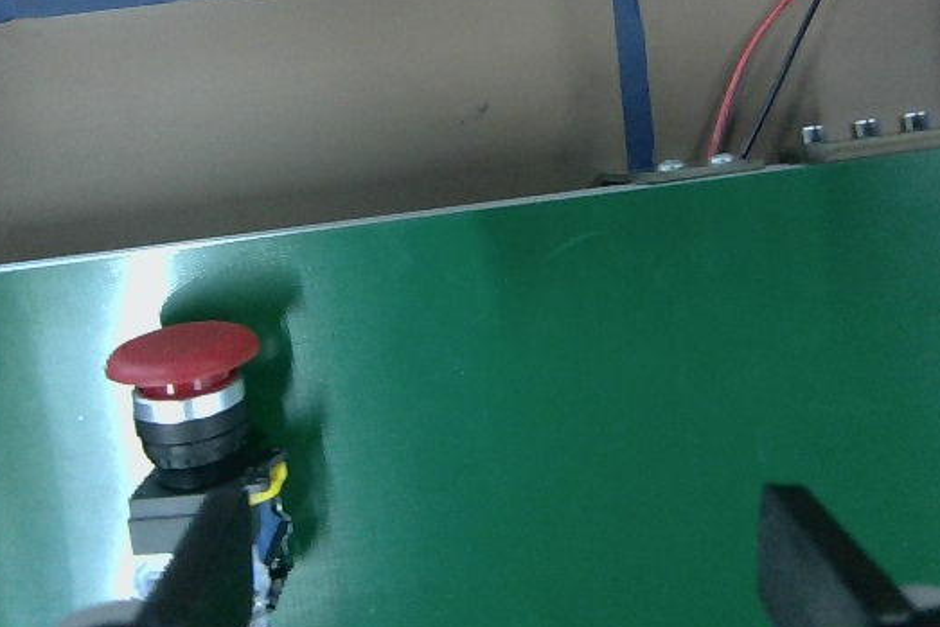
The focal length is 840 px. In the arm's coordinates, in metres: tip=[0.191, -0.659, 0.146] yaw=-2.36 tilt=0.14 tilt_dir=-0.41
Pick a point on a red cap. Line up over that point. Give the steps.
Red cap: at (186, 360)
Spot straight below the gripper: (495, 411)
Gap right in the image ≈ -0.082 m
Gap up in the image ≈ 0.019 m
Image right, in the arm's axes = (cos(yaw), sin(yaw)) = (cos(-2.36), sin(-2.36)) = (-0.710, -0.704)
Image up, in the arm's axes = (-sin(yaw), cos(yaw)) = (0.704, -0.710)
Move = gap right * image right + gap up * image up = -0.082 * (-0.710, -0.704) + 0.019 * (0.704, -0.710) = (0.072, 0.044) m
New position = tip + move = (0.191, -0.659) + (0.072, 0.044) = (0.263, -0.615) m
Distance to move = sqrt(0.072^2 + 0.044^2) = 0.084 m
Lined up to begin with (within 0.02 m)? 0.084 >= 0.02, so no
